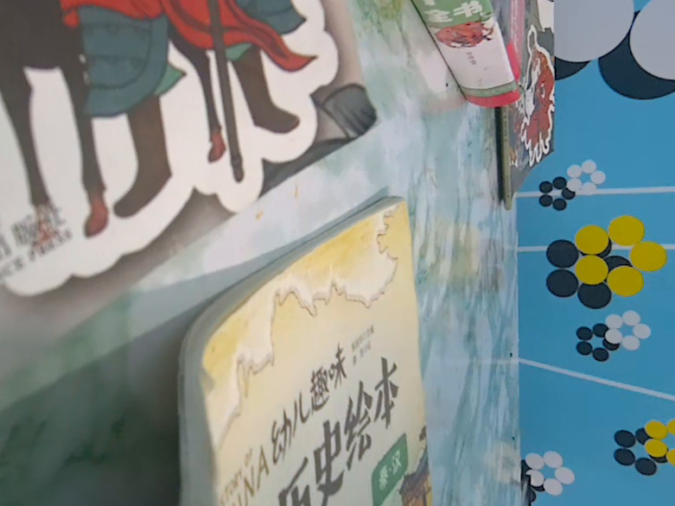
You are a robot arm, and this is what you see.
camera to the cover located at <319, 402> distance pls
15.0 cm

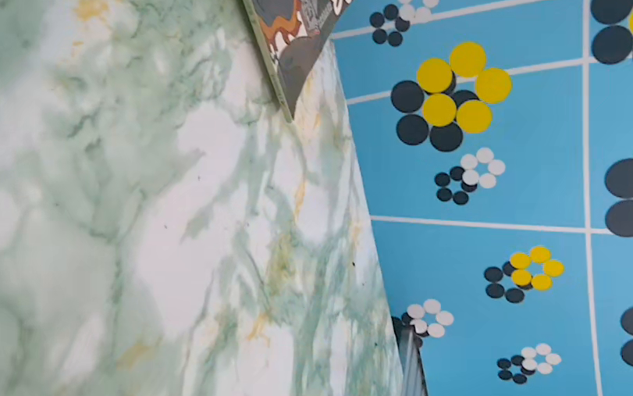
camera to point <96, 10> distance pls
13.8 cm

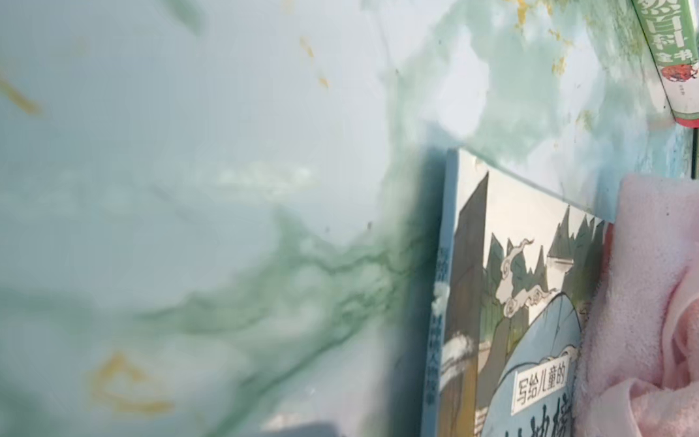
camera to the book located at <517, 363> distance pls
13.9 cm

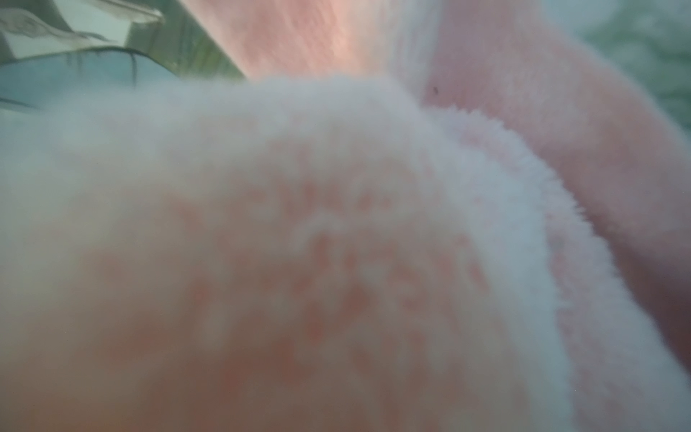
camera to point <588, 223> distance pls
6.9 cm

